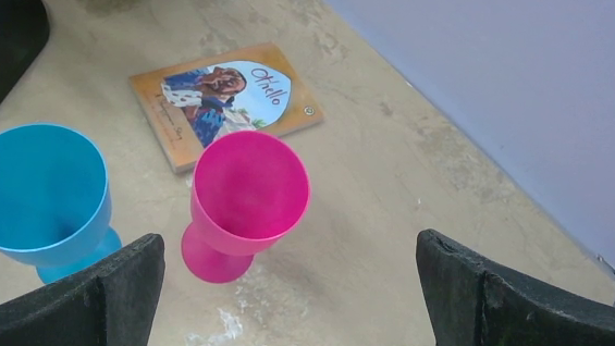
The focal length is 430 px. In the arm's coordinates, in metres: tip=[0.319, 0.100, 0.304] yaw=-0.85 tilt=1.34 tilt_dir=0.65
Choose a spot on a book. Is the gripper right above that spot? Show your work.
Book: pixel (200, 100)
Going straight down, the gripper lands at: (198, 335)
Gap right in the picture ≈ -0.020 m
Gap up in the picture ≈ 0.259 m
Picture right, in the arm's axes = (cos(yaw), sin(yaw)) = (cos(-0.85), sin(-0.85)) = (0.660, -0.751)
Picture up, in the arm's axes = (-sin(yaw), cos(yaw)) = (0.751, 0.660)
Move = gap right * picture right + gap up * picture up = -0.020 * (0.660, -0.751) + 0.259 * (0.751, 0.660) = (0.181, 0.186) m
Goal = tip + move = (0.319, 0.100) + (0.181, 0.186) = (0.500, 0.286) m
Distance to move = sqrt(0.181^2 + 0.186^2) = 0.260 m
Lined up (within 0.02 m)? 0.260 >= 0.02, so no
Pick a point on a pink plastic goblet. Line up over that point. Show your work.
Pink plastic goblet: pixel (251, 186)
Going straight down, the gripper lands at: (198, 335)
Gap right in the picture ≈ 0.025 m
Gap up in the picture ≈ 0.110 m
Picture right, in the arm's axes = (cos(yaw), sin(yaw)) = (cos(-0.85), sin(-0.85)) = (0.660, -0.751)
Picture up, in the arm's axes = (-sin(yaw), cos(yaw)) = (0.751, 0.660)
Move = gap right * picture right + gap up * picture up = 0.025 * (0.660, -0.751) + 0.110 * (0.751, 0.660) = (0.099, 0.054) m
Goal = tip + move = (0.319, 0.100) + (0.099, 0.054) = (0.418, 0.154) m
Distance to move = sqrt(0.099^2 + 0.054^2) = 0.113 m
Already lined up (within 0.02 m)? 0.113 >= 0.02, so no
